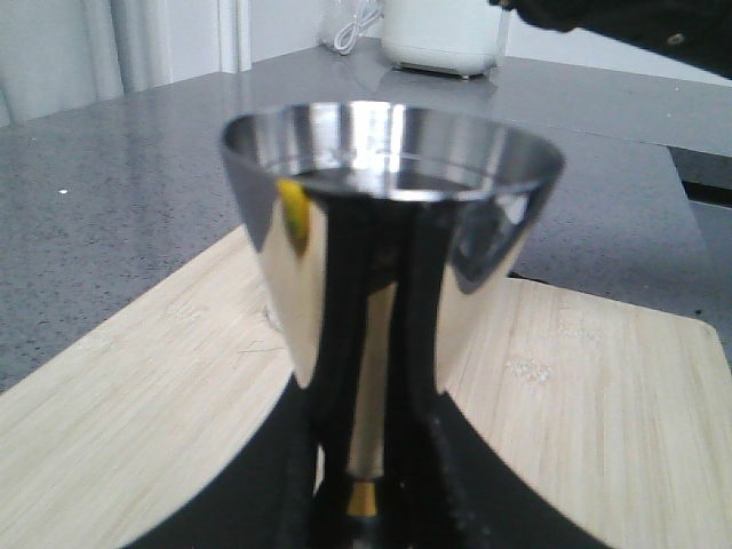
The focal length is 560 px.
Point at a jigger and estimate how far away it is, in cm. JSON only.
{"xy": [387, 212], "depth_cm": 5.8}
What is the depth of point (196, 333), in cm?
26.1
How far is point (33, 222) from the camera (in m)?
0.383
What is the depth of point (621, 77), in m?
1.114
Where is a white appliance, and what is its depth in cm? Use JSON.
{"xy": [455, 37], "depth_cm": 91.9}
